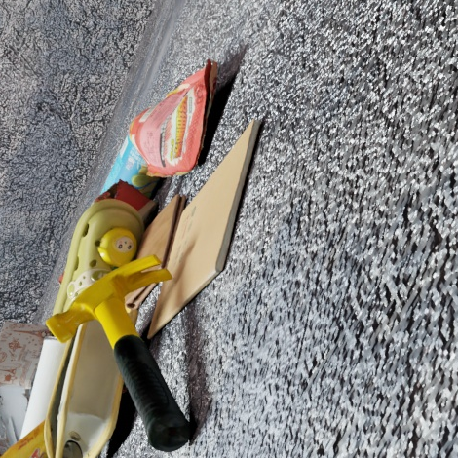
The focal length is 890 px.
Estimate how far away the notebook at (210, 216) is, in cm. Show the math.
Opposite edges: (259, 121), (148, 337)
True span ≈ 22.4 cm
Span in the image = √((259 − 148)² + (337 − 121)²) = 243 px
Depth = focal length × true span / span in the image = 890 × 22.4 / 243 = 82.0 cm
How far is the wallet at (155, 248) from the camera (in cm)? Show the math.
Opposite edges: (173, 196), (135, 313)
True span ≈ 13.9 cm
Span in the image = √((173 − 135)² + (313 − 196)²) = 123 px
Depth = focal length × true span / span in the image = 890 × 13.9 / 123 = 100.6 cm
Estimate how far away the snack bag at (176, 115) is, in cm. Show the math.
Opposite edges: (129, 135), (216, 68)
True span ≈ 13.0 cm
Span in the image = √((216 − 129)² + (135 − 68)²) = 110 px
Depth = focal length × true span / span in the image = 890 × 13.0 / 110 = 105.2 cm
